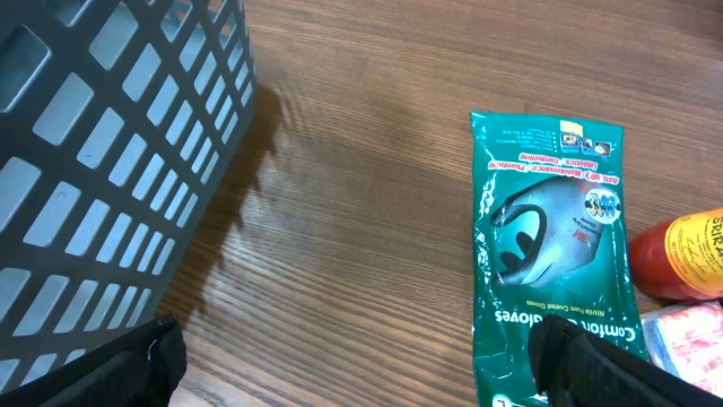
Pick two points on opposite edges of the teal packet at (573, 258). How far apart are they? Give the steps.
Physical span ≈ 12.3 cm
Edges: (476, 259), (626, 258)
Apparent span = sqrt((626 - 476)^2 + (259 - 258)^2) = 150 px
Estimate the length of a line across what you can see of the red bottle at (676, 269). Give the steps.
Physical span ≈ 6.1 cm
Edges: (676, 219), (676, 299)
Apparent span = 299 - 219 = 80 px
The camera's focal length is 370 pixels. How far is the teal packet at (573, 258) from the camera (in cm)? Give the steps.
Distance = focal length * physical span / apparent span = 370 * 12.3 / 150 = 30.3 cm
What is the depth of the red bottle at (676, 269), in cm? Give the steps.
Distance = focal length * physical span / apparent span = 370 * 6.1 / 80 = 28.2 cm
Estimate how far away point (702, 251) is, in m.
0.246
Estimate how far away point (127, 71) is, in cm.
15.9
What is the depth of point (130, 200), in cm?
19.3
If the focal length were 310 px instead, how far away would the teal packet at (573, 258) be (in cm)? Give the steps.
Distance = focal length * physical span / apparent span = 310 * 12.3 / 150 = 25.4 cm
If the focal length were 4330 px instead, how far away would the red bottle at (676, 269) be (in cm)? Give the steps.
Distance = focal length * physical span / apparent span = 4330 * 6.1 / 80 = 330.2 cm
